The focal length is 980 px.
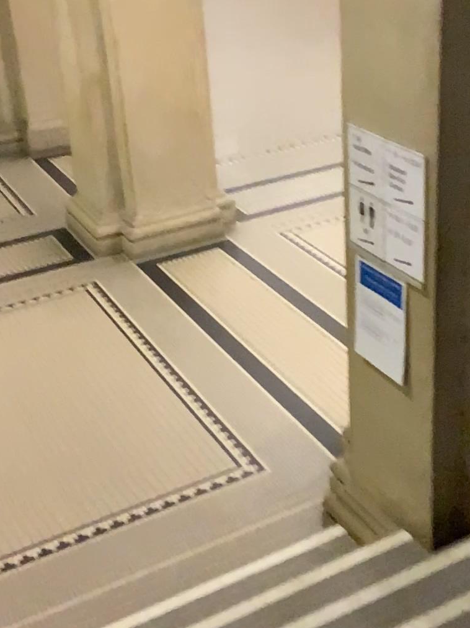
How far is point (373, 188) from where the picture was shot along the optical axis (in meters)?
3.21

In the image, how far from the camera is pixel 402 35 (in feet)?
9.43

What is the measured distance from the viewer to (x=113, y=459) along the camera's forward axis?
189 inches

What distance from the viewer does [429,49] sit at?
2.77 m

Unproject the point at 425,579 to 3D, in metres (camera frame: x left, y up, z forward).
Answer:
(-0.64, -0.89, 3.31)

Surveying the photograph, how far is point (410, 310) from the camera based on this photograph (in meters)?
3.21

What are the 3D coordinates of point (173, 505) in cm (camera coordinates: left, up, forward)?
(27, -85, 446)

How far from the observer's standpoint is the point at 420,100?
288cm

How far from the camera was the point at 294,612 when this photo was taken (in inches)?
131

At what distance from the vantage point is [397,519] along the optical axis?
12.2 ft

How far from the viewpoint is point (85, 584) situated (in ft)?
13.4
